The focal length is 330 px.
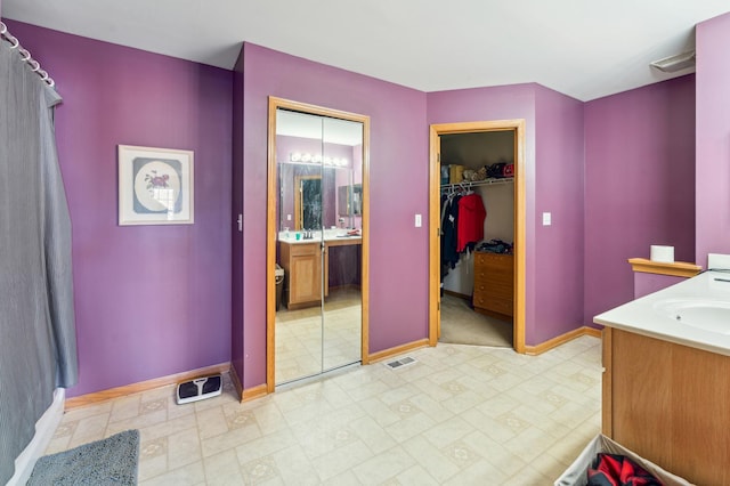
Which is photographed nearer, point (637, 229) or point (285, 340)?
point (285, 340)

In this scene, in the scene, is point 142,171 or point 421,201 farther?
point 421,201

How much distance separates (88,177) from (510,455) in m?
2.97

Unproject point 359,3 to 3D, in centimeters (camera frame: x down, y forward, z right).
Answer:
(-130, 181, -3)

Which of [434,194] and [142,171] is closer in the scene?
[142,171]

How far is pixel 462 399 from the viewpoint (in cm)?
218

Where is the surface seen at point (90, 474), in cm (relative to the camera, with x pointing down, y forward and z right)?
(108, 156, -129)

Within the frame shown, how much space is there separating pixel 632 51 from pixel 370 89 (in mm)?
1890

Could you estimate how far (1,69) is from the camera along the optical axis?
135 centimetres

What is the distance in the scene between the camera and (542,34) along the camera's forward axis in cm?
212

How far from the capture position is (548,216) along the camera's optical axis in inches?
119

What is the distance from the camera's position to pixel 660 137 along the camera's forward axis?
2.88 metres

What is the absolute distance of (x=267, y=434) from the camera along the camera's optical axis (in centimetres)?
185

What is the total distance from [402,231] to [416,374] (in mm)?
1184

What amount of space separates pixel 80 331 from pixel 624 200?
14.7 ft

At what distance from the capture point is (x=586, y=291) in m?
3.40

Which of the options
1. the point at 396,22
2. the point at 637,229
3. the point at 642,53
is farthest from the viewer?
the point at 637,229

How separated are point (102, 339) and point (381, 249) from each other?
81.5 inches

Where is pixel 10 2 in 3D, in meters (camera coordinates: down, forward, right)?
(-1.28, 1.78, -1.89)

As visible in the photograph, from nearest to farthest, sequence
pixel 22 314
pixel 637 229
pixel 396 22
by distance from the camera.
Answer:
pixel 22 314
pixel 396 22
pixel 637 229

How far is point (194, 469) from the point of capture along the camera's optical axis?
159 cm

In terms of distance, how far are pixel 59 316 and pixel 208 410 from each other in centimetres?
99

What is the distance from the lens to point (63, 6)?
5.97ft
